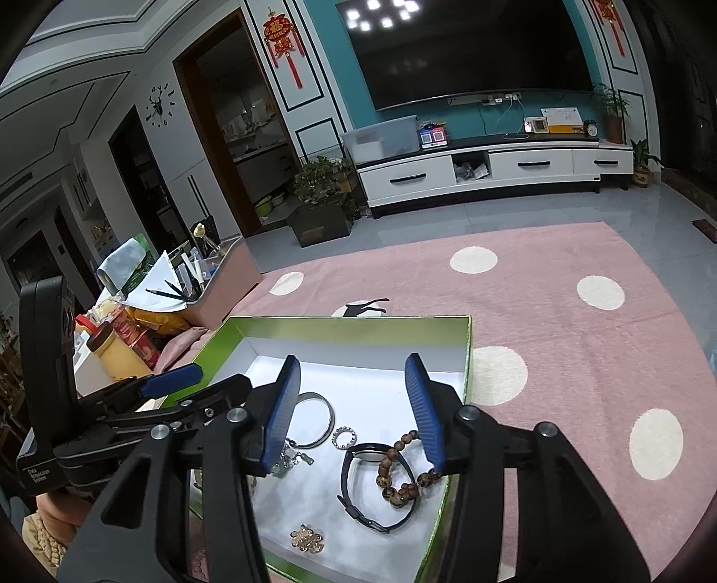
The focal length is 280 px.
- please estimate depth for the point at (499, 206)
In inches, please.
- 57.3 inches.
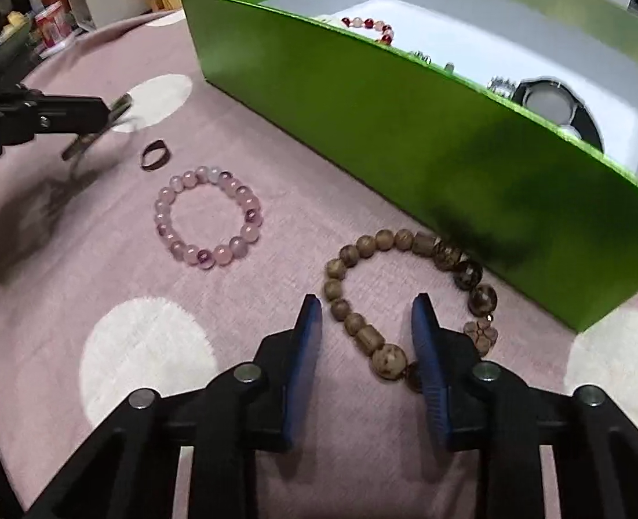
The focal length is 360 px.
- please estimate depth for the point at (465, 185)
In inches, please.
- 4.3 inches.
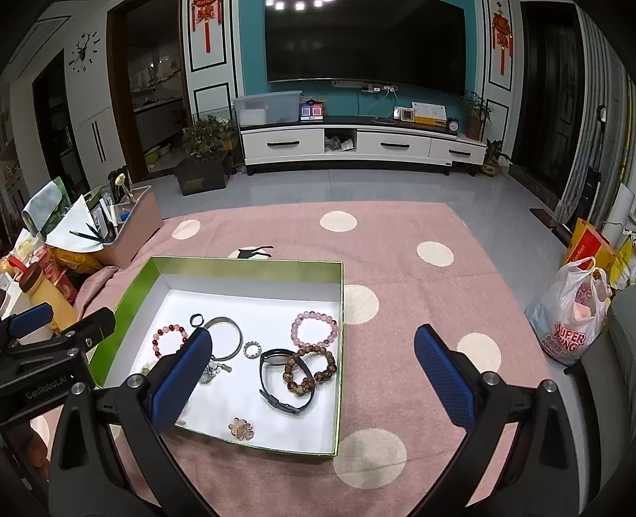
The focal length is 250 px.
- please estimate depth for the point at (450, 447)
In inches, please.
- 6.6 inches.
